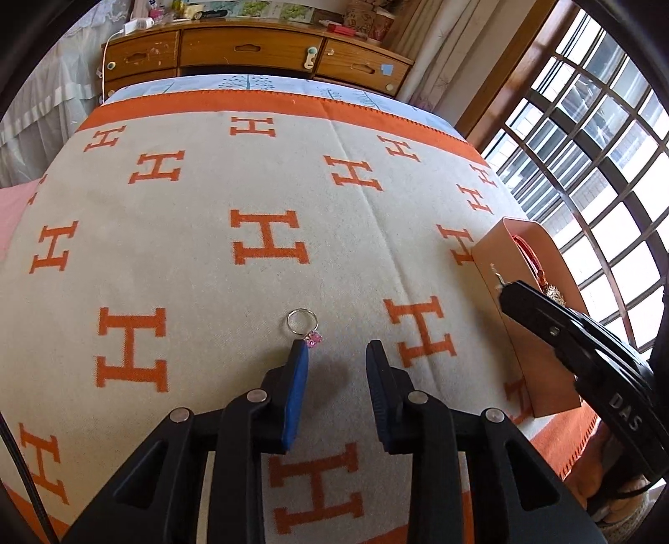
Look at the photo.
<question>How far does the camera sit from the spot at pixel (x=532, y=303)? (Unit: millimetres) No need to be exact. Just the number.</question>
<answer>105</answer>
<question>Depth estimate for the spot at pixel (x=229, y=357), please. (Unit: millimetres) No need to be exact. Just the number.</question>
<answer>117</answer>
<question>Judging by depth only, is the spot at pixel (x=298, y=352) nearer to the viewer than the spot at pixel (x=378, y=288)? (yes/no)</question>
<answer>yes</answer>
